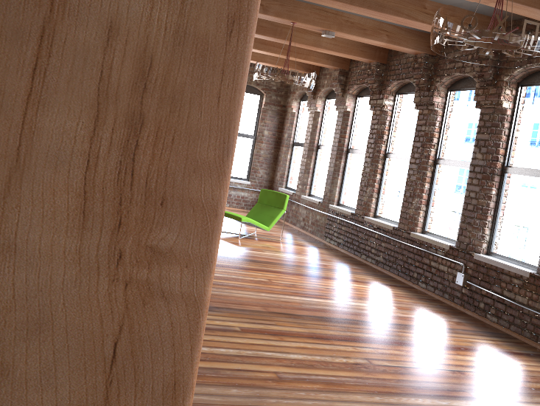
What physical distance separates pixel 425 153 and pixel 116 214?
865cm

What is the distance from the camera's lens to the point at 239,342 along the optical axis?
4942 millimetres

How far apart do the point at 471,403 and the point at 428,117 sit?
17.1 feet

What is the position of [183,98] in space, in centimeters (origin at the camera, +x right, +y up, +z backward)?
(-9, 10, -65)

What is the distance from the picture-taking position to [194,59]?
2.12 ft

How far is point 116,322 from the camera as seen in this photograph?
2.16 ft

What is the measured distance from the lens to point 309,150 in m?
13.2

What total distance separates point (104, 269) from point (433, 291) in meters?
8.02

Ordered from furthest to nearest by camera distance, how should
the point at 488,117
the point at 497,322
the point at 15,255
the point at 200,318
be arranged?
the point at 488,117, the point at 497,322, the point at 200,318, the point at 15,255

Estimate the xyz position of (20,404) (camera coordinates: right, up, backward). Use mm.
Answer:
(-241, -194, -640)

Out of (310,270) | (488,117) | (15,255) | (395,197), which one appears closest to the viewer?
(15,255)

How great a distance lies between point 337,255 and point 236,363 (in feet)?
19.9

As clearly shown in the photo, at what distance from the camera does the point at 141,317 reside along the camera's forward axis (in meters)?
0.66

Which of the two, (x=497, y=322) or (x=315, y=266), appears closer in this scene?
(x=497, y=322)

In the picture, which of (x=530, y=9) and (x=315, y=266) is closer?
(x=530, y=9)

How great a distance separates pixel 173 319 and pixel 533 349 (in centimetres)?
638

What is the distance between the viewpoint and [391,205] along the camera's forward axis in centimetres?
994

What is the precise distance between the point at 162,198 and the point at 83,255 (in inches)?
3.7

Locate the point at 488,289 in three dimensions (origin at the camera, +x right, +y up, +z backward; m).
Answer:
(2.42, -0.96, -7.27)

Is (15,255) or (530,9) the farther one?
(530,9)

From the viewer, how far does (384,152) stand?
1031 centimetres

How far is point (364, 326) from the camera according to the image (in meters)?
6.09

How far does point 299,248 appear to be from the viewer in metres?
10.5
